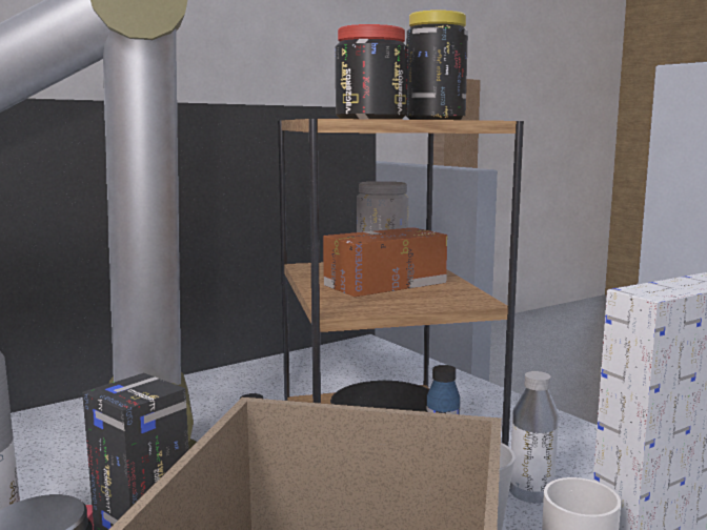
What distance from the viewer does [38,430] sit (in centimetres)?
102.9

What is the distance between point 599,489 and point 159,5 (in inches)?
26.37

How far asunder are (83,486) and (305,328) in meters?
0.585

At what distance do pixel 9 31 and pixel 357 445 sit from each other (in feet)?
1.829

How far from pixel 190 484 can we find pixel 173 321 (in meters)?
0.281

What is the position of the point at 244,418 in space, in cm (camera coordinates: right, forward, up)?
(-10.8, 68.9, -15.2)

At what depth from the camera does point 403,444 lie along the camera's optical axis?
2.181ft

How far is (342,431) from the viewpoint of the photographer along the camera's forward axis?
0.677 meters

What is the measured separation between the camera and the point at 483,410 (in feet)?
3.543

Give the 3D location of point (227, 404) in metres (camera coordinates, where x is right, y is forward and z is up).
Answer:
(-0.202, 1.116, -0.224)

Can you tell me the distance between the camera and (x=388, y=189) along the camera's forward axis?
0.987 metres

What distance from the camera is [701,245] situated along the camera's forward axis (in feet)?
5.911

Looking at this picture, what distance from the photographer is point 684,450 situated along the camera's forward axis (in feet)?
2.201

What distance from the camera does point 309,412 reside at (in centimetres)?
68.0

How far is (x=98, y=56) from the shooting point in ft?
2.513

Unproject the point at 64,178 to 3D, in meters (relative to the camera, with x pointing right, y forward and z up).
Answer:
(-0.444, 1.081, 0.133)

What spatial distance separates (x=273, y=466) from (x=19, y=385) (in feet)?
1.923
